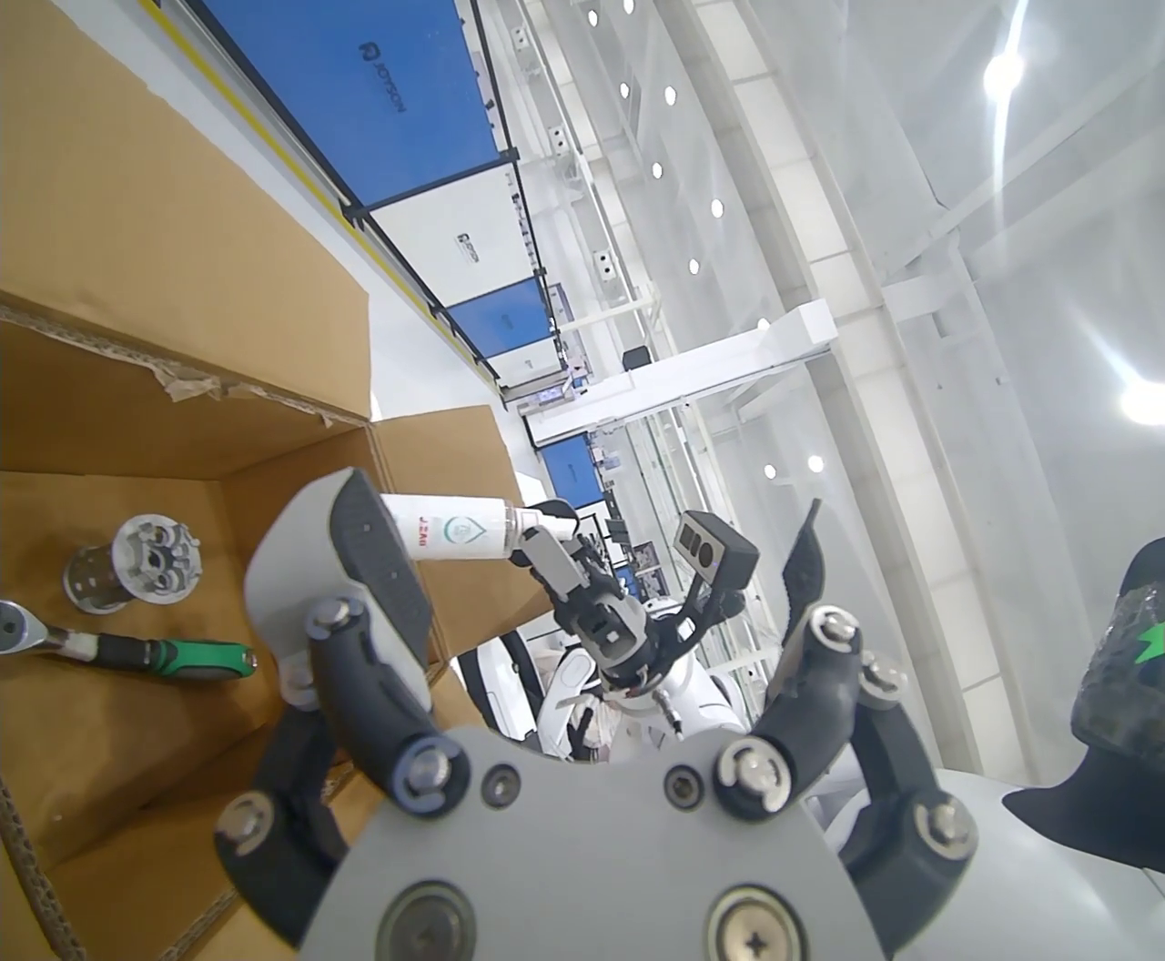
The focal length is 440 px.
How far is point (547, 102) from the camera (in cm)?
586.6
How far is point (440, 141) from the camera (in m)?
2.337
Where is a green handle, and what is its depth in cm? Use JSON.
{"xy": [171, 659], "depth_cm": 27.4}
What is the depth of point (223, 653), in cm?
30.9
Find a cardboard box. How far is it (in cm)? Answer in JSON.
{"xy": [184, 348], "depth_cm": 20.4}
